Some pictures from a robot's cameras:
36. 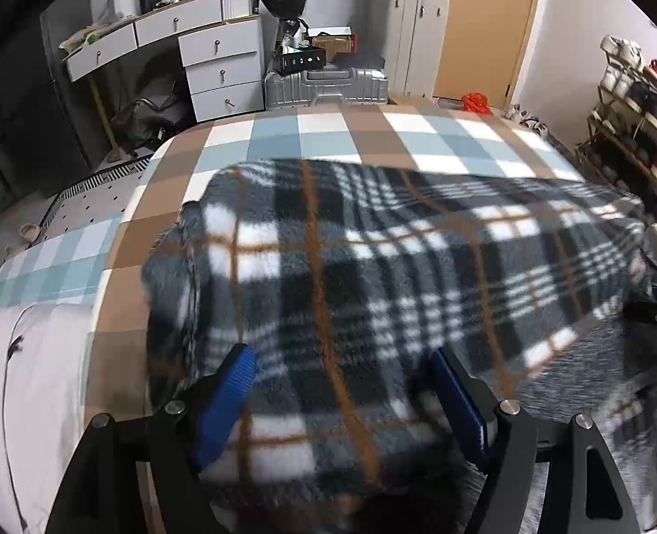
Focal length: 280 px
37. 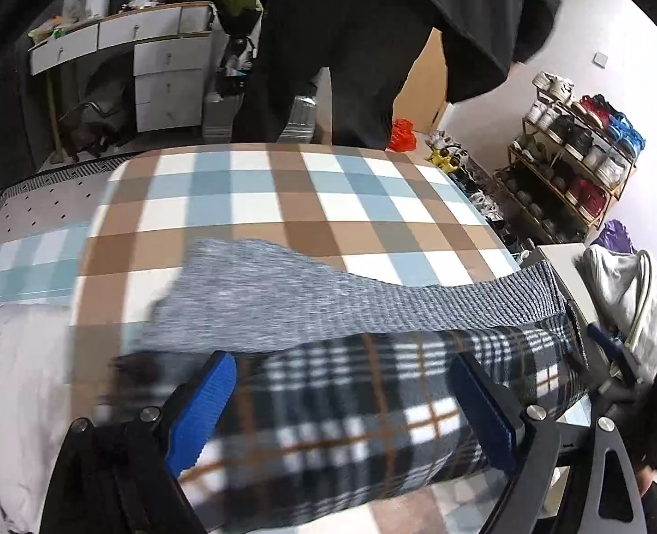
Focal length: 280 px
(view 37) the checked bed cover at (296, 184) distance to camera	36cm
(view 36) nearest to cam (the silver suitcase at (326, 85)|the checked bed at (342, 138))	The checked bed
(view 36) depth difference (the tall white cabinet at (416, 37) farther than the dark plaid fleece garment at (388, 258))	74cm
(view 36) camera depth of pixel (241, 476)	8cm
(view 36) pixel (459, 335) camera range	12cm
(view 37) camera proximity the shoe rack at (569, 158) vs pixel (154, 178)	Pixel (154, 178)
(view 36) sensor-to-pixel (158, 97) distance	97cm
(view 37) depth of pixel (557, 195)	101cm
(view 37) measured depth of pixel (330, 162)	42cm
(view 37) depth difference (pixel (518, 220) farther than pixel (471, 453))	113cm
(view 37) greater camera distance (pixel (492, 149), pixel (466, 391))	Pixel (492, 149)
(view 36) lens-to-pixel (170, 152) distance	29cm
